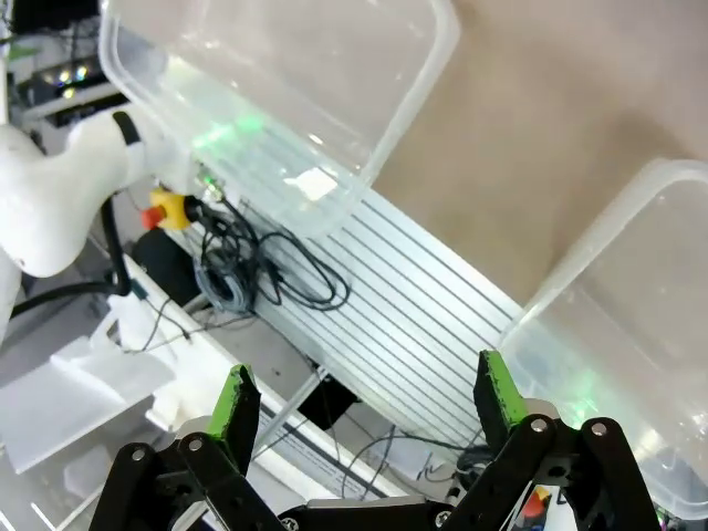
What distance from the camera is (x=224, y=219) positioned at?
0.68 m

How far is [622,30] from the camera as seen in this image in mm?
202

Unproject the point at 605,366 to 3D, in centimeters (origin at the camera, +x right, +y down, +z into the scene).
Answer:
(24.1, 8.9, 32.6)

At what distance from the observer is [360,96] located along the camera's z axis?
33.9 centimetres

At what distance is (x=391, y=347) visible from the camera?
26.16 inches

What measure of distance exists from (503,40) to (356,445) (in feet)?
2.45

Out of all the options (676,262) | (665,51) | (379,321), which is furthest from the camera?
(379,321)

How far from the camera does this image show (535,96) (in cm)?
26.3

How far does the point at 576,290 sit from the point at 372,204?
31.7 cm

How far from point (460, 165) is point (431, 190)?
0.122ft

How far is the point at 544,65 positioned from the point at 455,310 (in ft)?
1.25

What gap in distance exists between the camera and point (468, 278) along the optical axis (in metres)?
0.54

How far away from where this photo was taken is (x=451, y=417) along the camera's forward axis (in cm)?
66.2

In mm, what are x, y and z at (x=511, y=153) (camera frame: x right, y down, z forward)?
(125, -96, 294)

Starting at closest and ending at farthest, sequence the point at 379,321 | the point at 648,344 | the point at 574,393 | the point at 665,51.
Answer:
the point at 665,51
the point at 648,344
the point at 574,393
the point at 379,321

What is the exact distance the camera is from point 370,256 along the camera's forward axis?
60.0cm

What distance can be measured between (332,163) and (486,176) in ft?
0.50

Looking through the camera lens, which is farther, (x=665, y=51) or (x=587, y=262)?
(x=587, y=262)

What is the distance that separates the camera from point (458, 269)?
53.7cm

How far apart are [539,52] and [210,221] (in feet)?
1.95

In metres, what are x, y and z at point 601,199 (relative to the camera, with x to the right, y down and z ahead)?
(0.193, -0.058, 0.270)

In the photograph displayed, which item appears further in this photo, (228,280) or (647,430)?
(228,280)
